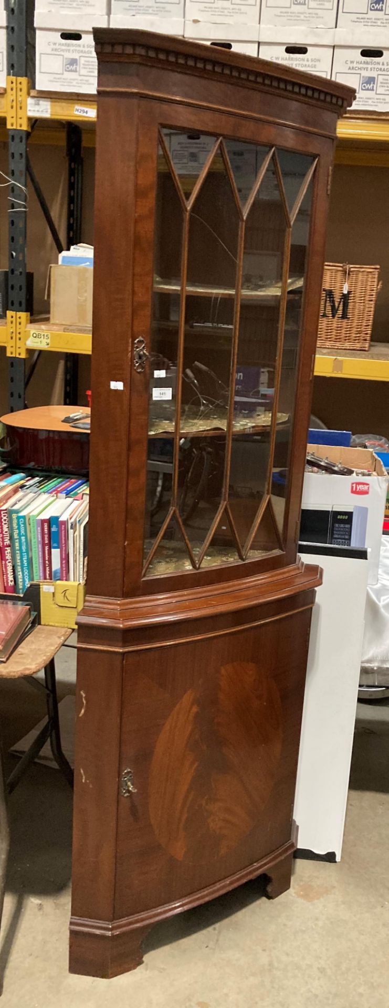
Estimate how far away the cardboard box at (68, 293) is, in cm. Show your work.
Edges: (71, 265), (71, 328)
Actual size ≈ 20.2 cm
Size in pixels = 328 − 265 = 63 px
Focal length ≈ 800 px
Depth = focal length × actual size ÷ size in pixels = 800 × 20.2 ÷ 63 = 256.5 cm
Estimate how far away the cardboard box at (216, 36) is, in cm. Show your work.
Edges: (184, 36), (258, 41)
Actual size ≈ 20.6 cm
Size in pixels = √((258 − 184)² + (41 − 36)²) = 74 px
Depth = focal length × actual size ÷ size in pixels = 800 × 20.6 ÷ 74 = 222.7 cm
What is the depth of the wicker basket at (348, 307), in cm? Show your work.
Edges: (353, 265), (345, 350)
Actual size ≈ 26.7 cm
Size in pixels = √((353 − 345)² + (350 − 265)²) = 85 px
Depth = focal length × actual size ÷ size in pixels = 800 × 26.7 ÷ 85 = 251.3 cm
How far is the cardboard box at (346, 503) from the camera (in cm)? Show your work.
Edges: (381, 462), (368, 585)
Actual size ≈ 33.0 cm
Size in pixels = √((381 − 368)² + (585 − 462)²) = 124 px
Depth = focal length × actual size ÷ size in pixels = 800 × 33.0 ÷ 124 = 212.9 cm
